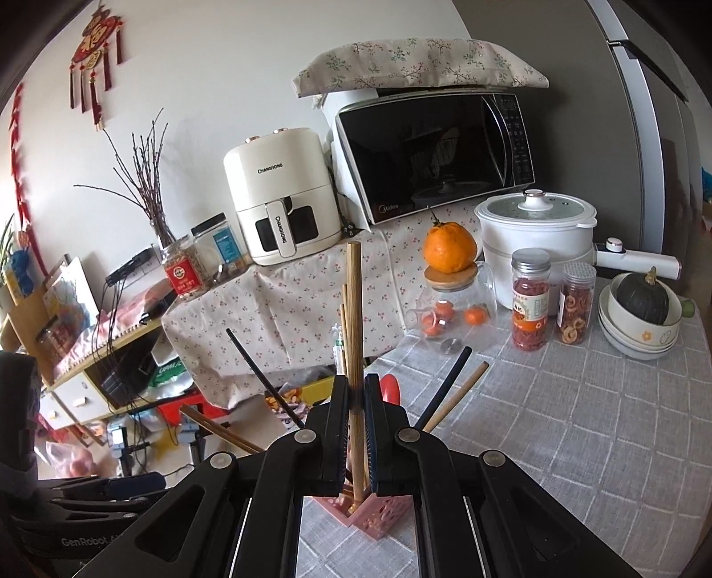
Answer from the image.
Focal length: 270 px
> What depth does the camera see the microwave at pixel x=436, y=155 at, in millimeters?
485 mm
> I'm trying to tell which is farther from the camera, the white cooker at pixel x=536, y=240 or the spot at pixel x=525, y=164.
the spot at pixel x=525, y=164
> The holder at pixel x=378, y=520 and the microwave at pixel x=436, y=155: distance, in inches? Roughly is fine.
24 in
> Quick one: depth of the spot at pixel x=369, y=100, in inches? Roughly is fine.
16 in
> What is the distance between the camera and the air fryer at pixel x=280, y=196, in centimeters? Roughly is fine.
51 cm
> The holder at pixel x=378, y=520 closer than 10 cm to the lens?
nope
